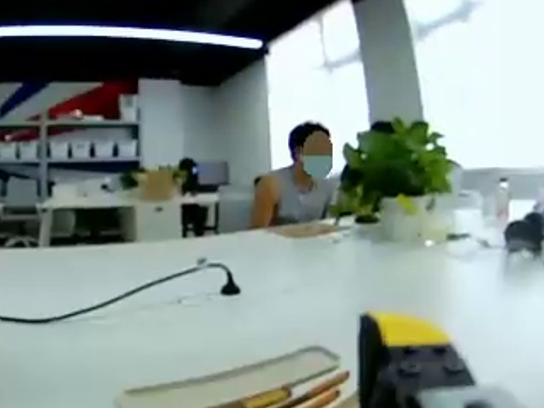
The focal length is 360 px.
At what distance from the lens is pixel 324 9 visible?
3.386m

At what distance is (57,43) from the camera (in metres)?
3.655

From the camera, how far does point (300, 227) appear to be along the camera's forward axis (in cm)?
141.5

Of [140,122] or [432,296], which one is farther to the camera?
[140,122]

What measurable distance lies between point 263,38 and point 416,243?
3899mm

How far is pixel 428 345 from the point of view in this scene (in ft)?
0.300

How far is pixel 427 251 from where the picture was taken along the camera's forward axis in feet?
2.912

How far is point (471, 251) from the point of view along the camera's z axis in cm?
83.1

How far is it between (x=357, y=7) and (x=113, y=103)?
3.636 metres

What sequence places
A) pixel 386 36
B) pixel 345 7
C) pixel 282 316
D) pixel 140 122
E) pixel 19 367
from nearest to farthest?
pixel 19 367 → pixel 282 316 → pixel 386 36 → pixel 345 7 → pixel 140 122

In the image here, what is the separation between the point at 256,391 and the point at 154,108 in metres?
5.195

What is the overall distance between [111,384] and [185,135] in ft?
16.987

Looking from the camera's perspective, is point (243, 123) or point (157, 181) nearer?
point (157, 181)

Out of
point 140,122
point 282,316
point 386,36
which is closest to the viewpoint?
point 282,316

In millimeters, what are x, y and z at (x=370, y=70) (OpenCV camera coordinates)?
(952, -1151, 3015)

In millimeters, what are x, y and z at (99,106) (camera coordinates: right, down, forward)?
(-2452, -1400, 4579)

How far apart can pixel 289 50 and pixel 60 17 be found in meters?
2.667

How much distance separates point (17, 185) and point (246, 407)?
4.841 m

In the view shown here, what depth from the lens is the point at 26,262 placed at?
2.413 ft

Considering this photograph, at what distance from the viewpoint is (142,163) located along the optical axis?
189.03 inches

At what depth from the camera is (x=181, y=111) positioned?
17.085ft

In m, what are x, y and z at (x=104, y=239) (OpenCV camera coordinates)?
(-1.705, 0.402, 3.403)

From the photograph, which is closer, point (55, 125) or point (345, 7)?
point (345, 7)
